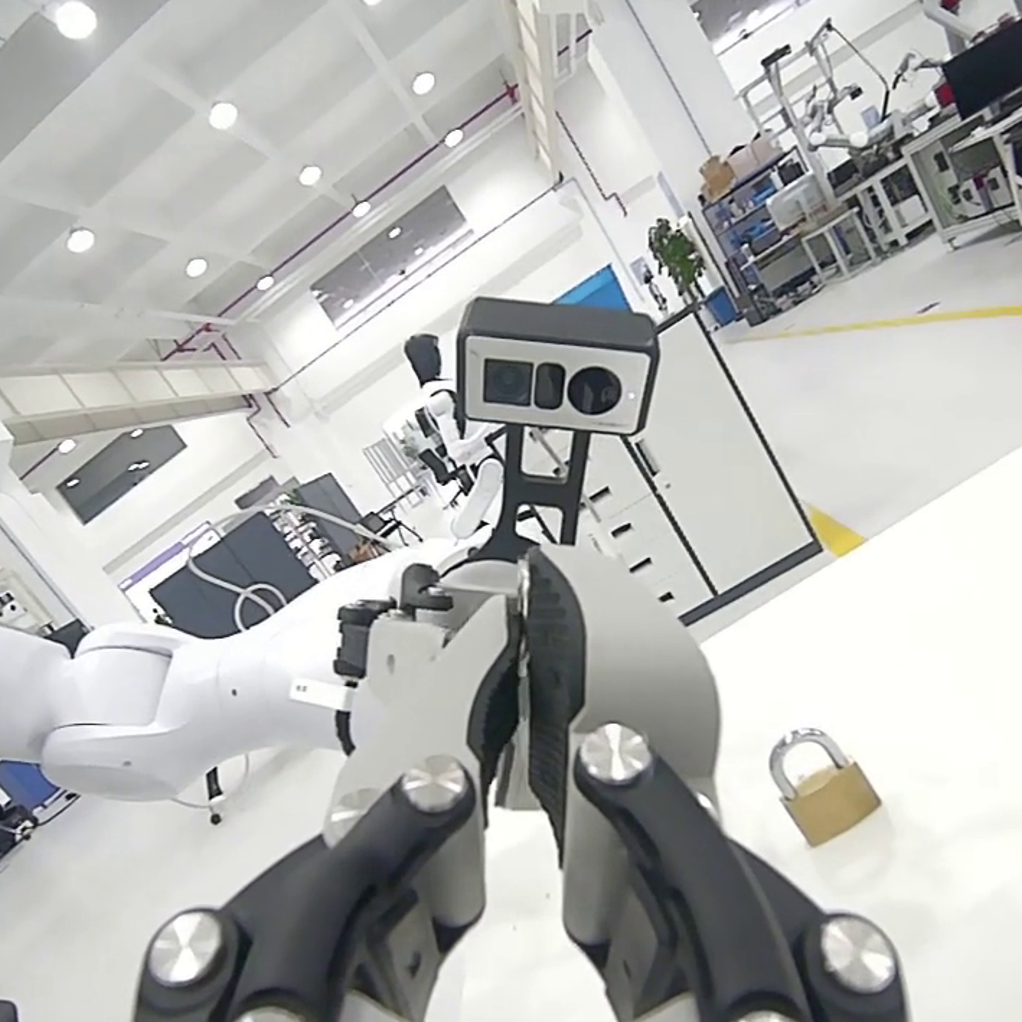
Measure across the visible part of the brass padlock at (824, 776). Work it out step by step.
Real span ~ 4.0 cm
Edges: (784, 802), (850, 761)
Span in the image = sqrt((850 - 784)**2 + (802 - 761)**2) = 78 px
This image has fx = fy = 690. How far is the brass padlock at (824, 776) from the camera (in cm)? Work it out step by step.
Distance from the camera = focal length * real span / span in the image = 690 * 4.0 / 78 = 35.4 cm
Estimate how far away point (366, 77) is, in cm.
503.6
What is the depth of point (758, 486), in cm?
215.7
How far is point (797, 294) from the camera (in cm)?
557.7
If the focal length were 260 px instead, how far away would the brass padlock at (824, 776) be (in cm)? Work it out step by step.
Distance from the camera = focal length * real span / span in the image = 260 * 4.0 / 78 = 13.3 cm
